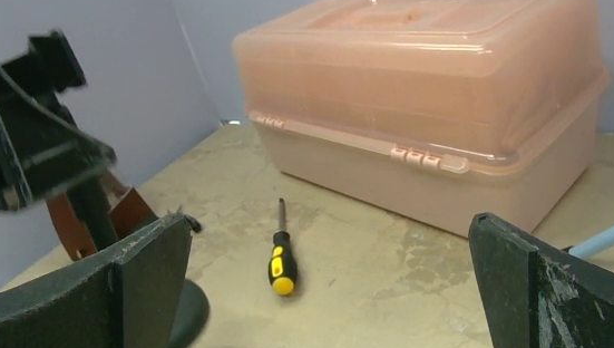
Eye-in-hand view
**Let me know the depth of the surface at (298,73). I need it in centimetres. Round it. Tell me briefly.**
Maybe 55cm.

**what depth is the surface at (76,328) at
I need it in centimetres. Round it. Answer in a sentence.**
Its depth is about 9cm.

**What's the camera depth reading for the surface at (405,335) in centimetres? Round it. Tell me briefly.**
42cm or so.

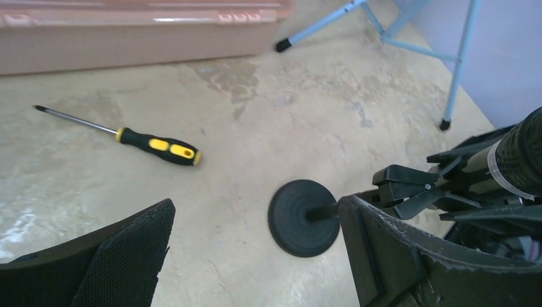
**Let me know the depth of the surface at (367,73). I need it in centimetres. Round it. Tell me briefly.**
Maybe 57cm.

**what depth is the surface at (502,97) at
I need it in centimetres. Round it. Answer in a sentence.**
Its depth is about 65cm.

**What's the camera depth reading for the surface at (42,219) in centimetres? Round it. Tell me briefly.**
29cm or so.

